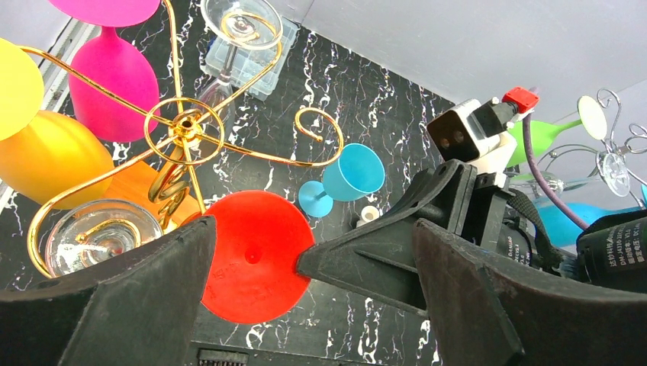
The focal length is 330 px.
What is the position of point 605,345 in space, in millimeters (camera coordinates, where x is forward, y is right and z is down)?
(53, 47, 26)

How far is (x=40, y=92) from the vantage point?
19.9 cm

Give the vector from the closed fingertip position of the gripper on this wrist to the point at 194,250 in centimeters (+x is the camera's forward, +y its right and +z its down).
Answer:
(-2.5, -4.4, 0.7)

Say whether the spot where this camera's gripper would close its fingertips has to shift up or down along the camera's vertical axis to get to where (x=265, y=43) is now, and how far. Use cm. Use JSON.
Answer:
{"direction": "up", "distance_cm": 13.7}

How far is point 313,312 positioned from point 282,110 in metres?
0.396

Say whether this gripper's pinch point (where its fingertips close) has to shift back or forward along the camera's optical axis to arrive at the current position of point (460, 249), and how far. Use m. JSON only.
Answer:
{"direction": "back", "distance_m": 0.046}

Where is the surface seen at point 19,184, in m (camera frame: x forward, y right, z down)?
(0.266, -0.243, -0.001)

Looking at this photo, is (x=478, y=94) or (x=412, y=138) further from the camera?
(x=478, y=94)

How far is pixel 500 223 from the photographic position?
0.632 feet

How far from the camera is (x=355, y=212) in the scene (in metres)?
0.681

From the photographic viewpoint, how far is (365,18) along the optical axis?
76.0 centimetres

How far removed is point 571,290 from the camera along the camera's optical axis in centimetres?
6.8

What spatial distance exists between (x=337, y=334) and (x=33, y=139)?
51.2 centimetres

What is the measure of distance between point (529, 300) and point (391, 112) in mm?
802

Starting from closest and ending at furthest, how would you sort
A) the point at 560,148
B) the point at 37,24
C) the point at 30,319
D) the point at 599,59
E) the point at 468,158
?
the point at 30,319 < the point at 468,158 < the point at 37,24 < the point at 599,59 < the point at 560,148

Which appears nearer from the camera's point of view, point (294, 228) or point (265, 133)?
point (294, 228)

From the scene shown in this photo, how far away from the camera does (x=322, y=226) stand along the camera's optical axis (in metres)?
0.637

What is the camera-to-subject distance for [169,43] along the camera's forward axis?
0.620 meters

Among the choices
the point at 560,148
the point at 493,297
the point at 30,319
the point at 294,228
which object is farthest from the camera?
the point at 560,148

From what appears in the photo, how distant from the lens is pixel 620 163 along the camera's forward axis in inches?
21.24

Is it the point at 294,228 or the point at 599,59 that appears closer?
the point at 294,228

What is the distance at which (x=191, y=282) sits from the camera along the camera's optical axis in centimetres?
12.1

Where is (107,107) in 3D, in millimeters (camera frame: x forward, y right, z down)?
(309, -199, -74)

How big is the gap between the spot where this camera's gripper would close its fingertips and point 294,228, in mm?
52

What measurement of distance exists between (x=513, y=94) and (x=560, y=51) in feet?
2.455

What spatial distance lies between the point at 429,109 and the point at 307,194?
47.4 centimetres

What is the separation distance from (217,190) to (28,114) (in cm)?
38.0
